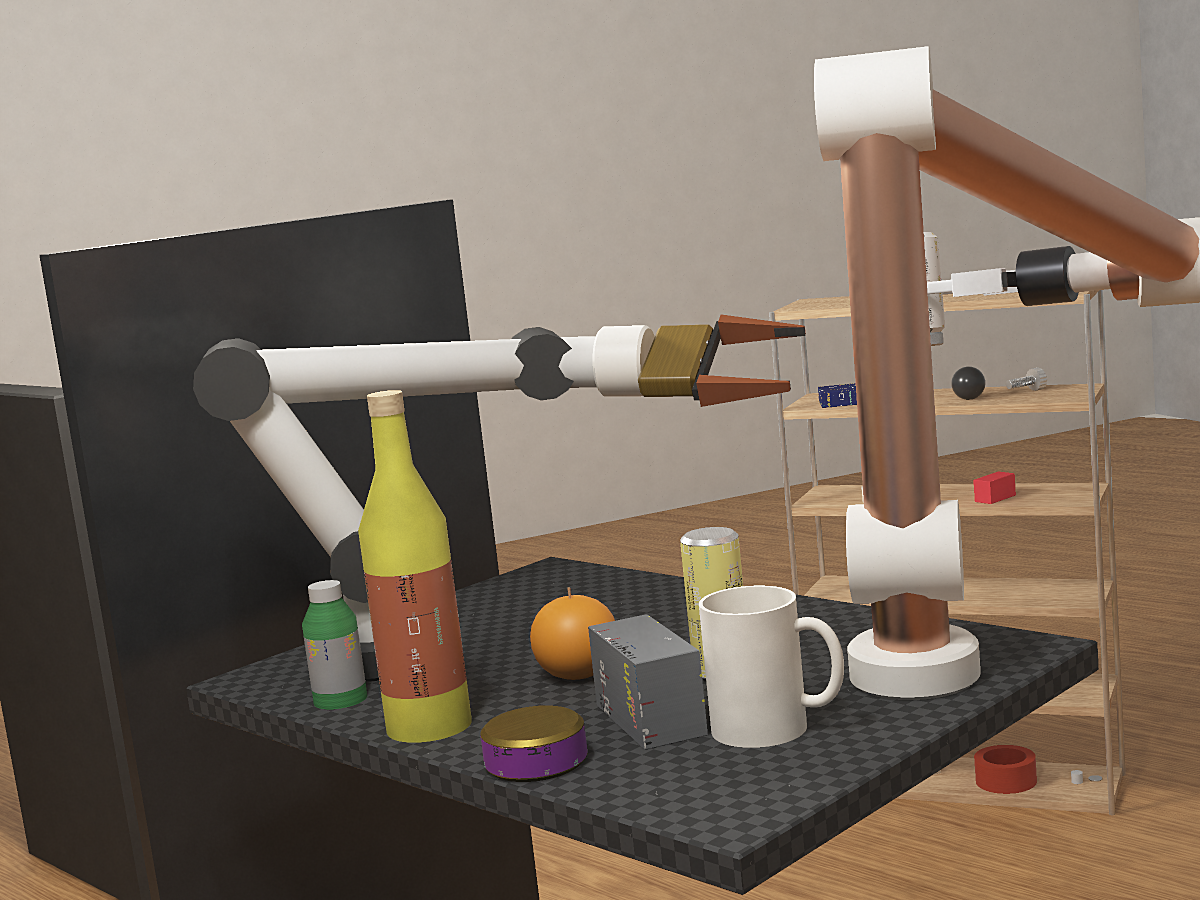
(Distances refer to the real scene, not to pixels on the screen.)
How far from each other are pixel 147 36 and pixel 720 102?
5.821 ft

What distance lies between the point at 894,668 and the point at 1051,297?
53.4 cm

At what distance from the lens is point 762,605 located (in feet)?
4.421

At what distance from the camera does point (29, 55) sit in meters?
4.368

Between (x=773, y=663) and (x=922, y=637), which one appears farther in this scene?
(x=922, y=637)

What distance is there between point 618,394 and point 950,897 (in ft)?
4.105

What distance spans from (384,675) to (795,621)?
14.24 inches

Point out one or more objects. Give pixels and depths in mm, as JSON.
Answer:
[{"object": "box", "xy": [648, 681], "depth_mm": 1306}]

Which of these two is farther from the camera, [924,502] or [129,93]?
[129,93]

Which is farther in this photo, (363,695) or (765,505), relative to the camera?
(765,505)

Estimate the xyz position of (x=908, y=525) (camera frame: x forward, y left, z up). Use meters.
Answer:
(1.353, -0.261, -0.064)

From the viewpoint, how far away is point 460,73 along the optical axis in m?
4.807

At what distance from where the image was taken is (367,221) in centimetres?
187.6

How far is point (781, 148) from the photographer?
17.146 feet

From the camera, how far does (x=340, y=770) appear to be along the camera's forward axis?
6.218 feet

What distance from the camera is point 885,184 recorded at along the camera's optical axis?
132.5cm

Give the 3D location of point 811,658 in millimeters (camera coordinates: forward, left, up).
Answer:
(1492, -197, -194)

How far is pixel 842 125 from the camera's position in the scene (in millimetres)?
1321
